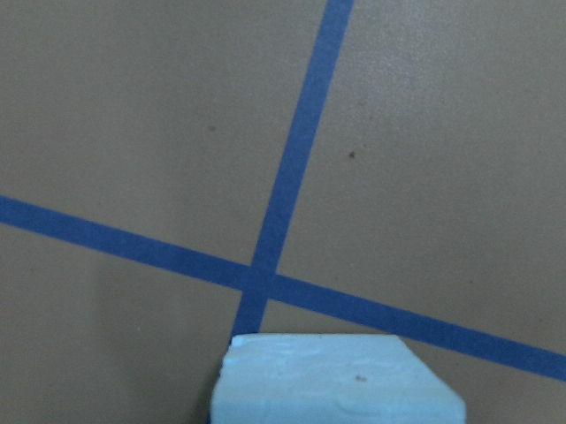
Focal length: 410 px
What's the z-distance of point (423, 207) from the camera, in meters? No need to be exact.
It's 0.16 m away.
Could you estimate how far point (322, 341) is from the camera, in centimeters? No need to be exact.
Approximately 14 cm.
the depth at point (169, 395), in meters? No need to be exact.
I'd estimate 0.15 m.
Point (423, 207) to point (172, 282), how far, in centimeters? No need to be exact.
Just about 10 cm.
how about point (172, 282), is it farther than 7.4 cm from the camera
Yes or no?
yes
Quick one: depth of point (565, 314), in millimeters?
Approximately 160 mm.
